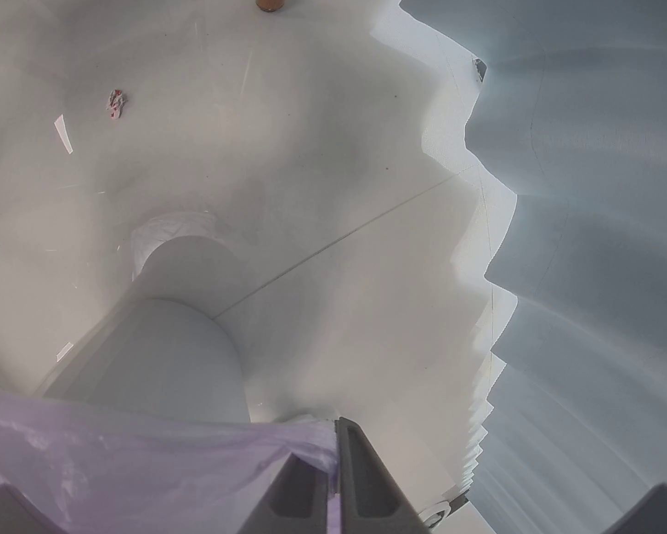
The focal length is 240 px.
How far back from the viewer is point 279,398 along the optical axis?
31.3 cm

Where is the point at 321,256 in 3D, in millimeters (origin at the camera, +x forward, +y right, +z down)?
(274, -14, -13)

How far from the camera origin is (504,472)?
56.0 cm

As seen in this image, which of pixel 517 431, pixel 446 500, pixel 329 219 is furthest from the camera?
pixel 446 500

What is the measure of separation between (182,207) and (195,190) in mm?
20

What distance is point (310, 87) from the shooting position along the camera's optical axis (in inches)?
8.48

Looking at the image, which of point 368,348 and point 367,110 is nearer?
point 367,110

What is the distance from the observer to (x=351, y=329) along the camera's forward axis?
325 mm

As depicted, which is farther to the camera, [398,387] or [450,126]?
[398,387]

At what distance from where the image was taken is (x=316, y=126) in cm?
23.1

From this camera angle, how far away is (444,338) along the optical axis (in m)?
0.419

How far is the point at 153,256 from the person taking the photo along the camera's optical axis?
205mm

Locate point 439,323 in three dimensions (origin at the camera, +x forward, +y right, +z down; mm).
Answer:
(402, 193, 99)

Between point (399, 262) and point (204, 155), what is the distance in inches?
10.31

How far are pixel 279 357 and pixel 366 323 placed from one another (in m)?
0.131

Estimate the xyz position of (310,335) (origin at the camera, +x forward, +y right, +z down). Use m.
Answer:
(0.300, -0.029, 0.089)

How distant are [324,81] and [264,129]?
3.25 inches

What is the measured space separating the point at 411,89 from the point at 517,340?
1.581 feet

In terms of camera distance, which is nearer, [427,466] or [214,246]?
[214,246]

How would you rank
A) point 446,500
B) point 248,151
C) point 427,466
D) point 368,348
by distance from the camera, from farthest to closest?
1. point 446,500
2. point 427,466
3. point 368,348
4. point 248,151

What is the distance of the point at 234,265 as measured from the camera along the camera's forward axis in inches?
9.46

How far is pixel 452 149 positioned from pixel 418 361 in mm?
357

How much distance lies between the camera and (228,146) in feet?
0.677
